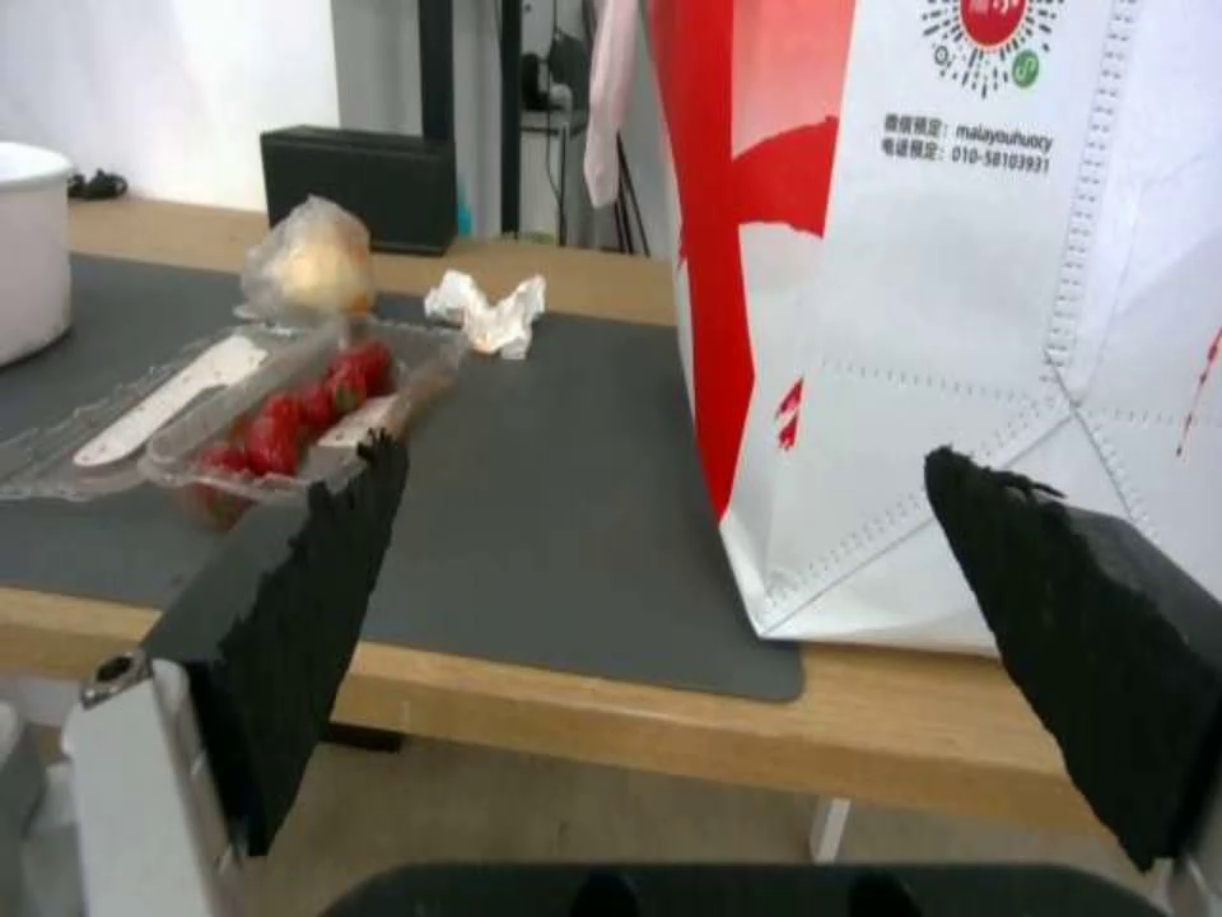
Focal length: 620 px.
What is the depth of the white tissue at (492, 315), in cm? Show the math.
Physical size: about 10.2 cm
Opposite edges: (425, 311), (538, 318)
Apparent size = sqrt((538 - 425)^2 + (318 - 311)^2) = 113 px
Distance from the camera = focal length * physical size / apparent size = 620 * 10.2 / 113 = 56.0 cm
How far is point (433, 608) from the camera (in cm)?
29.0
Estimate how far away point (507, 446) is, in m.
0.413
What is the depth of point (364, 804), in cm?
107.4
